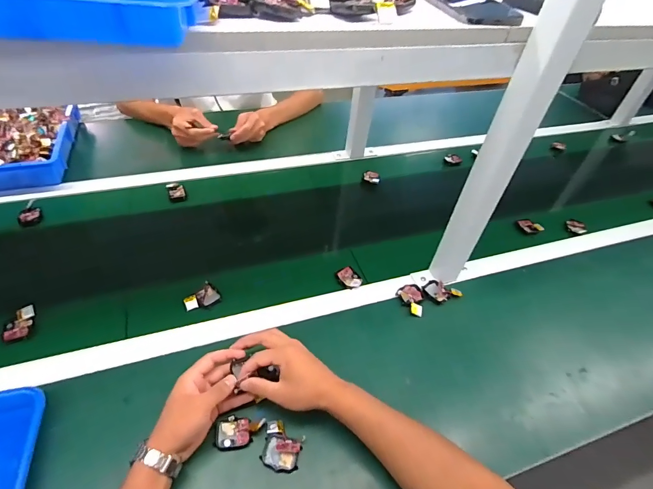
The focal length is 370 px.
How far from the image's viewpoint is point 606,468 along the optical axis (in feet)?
3.350

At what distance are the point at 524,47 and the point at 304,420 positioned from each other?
53.2 centimetres

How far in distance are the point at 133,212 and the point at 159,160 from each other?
1.135 feet

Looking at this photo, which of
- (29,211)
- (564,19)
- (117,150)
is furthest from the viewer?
(117,150)

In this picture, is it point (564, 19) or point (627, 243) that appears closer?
point (564, 19)

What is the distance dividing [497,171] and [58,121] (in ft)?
3.062

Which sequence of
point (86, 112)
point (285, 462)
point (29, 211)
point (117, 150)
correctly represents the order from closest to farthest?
point (285, 462) < point (29, 211) < point (117, 150) < point (86, 112)

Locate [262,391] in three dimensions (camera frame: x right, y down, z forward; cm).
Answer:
(-8.1, 18.5, 45.5)

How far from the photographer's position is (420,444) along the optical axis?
416mm

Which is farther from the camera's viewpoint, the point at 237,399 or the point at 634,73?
the point at 634,73

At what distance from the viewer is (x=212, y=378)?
0.472 metres

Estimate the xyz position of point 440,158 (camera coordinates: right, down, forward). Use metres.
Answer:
(0.299, -0.224, 0.964)

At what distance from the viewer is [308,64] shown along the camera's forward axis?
367 millimetres

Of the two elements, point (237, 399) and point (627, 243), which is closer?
point (237, 399)

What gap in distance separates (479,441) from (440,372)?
0.330 ft

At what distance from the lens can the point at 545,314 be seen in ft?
2.090

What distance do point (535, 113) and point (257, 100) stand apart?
0.902m

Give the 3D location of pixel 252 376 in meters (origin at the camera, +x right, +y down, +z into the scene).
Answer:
(-0.095, 0.170, 0.466)

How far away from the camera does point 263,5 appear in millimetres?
338

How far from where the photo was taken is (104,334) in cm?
54.6

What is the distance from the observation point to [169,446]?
15.80 inches

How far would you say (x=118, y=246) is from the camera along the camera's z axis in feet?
2.445

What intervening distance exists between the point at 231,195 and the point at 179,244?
158 millimetres
